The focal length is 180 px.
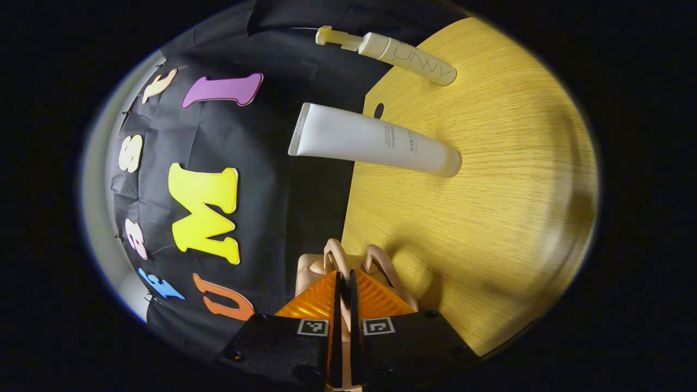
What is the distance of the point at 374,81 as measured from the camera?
479 mm

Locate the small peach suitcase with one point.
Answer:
(348, 260)

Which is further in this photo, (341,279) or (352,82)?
(352,82)

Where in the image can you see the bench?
(490,218)

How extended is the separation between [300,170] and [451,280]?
18.03 inches

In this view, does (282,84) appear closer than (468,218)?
No

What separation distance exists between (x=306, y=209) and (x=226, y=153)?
1.066ft

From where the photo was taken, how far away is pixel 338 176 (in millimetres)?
509

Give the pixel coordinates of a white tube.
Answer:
(376,141)

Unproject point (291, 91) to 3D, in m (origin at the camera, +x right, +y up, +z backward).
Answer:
(-0.180, 0.389, -0.430)

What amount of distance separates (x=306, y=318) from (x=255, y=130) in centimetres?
53.5

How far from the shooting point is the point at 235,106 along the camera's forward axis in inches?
15.56

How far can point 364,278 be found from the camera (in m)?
0.119

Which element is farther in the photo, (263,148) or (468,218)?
(263,148)

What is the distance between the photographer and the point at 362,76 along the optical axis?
1.530 feet

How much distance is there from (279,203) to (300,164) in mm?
141

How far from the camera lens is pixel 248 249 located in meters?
0.468

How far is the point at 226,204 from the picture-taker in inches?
17.27

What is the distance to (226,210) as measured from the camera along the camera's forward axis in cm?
44.1

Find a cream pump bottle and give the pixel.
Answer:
(405, 54)

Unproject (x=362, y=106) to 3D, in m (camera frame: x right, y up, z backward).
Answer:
(0.048, 0.342, -0.495)
